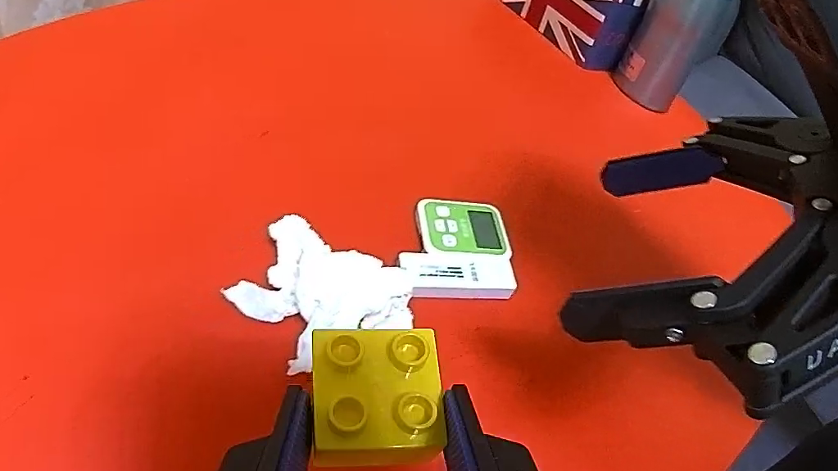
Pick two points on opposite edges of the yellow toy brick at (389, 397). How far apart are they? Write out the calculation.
Actual span: about 3.2 cm
Edge pixels: (311, 398), (443, 397)
Span in pixels = sqrt((443 - 311)^2 + (398 - 397)^2) = 132 px
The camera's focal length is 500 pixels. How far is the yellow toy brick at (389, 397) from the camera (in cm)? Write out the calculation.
Distance = focal length * actual span / span in pixels = 500 * 3.2 / 132 = 12.1 cm
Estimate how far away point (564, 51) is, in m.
0.435
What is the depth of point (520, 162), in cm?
31.3
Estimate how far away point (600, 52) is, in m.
0.410
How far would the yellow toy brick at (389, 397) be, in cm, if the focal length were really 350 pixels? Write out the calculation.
Distance = focal length * actual span / span in pixels = 350 * 3.2 / 132 = 8.5 cm
